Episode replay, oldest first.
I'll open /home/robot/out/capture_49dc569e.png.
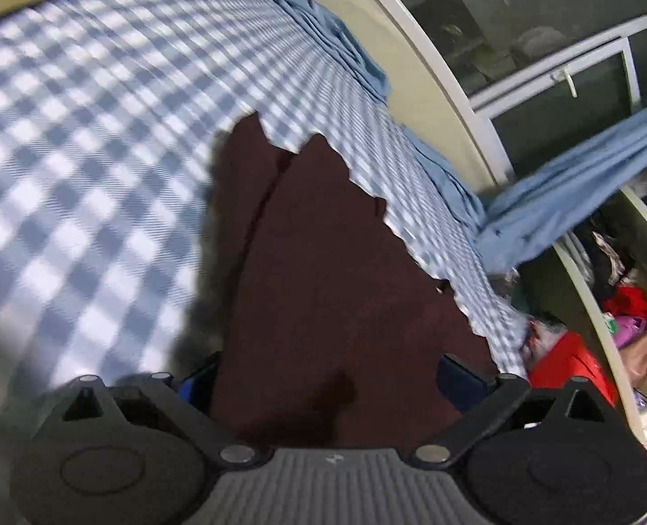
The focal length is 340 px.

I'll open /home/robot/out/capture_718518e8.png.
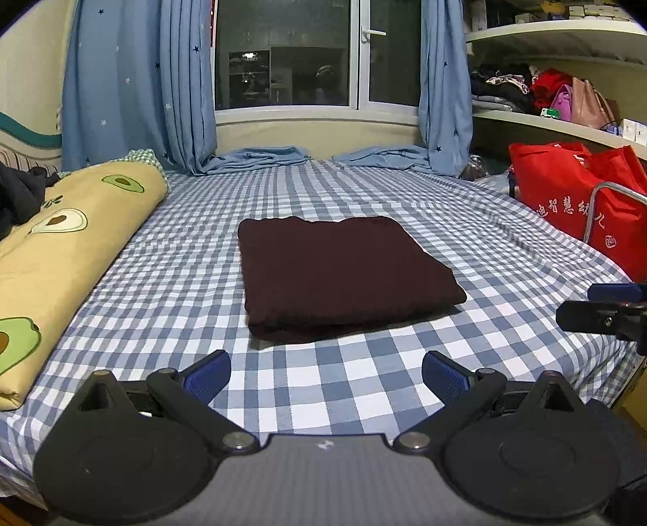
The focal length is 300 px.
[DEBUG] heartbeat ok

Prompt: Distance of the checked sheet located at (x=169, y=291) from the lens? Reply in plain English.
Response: The distance from the camera to the checked sheet located at (x=169, y=291) is 44.4 centimeters.

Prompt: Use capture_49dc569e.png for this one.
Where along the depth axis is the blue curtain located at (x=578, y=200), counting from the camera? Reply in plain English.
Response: The estimated depth of the blue curtain located at (x=578, y=200) from the camera is 109.1 centimeters.

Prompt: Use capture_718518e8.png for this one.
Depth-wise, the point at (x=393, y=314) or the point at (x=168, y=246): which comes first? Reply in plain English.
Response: Out of the point at (x=393, y=314) and the point at (x=168, y=246), closest to the camera is the point at (x=393, y=314).

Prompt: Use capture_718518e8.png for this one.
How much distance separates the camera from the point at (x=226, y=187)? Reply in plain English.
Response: Looking through the camera, the point at (x=226, y=187) is about 105.4 centimeters away.

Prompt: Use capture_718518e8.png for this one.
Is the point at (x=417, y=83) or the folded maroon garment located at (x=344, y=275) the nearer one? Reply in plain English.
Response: Between the folded maroon garment located at (x=344, y=275) and the point at (x=417, y=83), the nearer to the camera turns out to be the folded maroon garment located at (x=344, y=275).

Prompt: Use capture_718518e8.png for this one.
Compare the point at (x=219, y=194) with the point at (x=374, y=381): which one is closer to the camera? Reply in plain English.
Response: Measured from the camera, the closer of the point at (x=219, y=194) and the point at (x=374, y=381) is the point at (x=374, y=381).

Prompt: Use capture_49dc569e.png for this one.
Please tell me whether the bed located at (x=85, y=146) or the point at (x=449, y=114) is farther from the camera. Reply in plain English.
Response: Of the bed located at (x=85, y=146) and the point at (x=449, y=114), the more distant from the viewpoint is the point at (x=449, y=114).

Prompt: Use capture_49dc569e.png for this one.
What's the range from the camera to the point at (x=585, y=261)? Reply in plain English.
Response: From the lens, the point at (x=585, y=261) is about 108.8 centimeters away.

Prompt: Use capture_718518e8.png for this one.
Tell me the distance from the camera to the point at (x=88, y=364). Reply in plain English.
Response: Relative to the camera, the point at (x=88, y=364) sits at a depth of 28.9 centimeters.

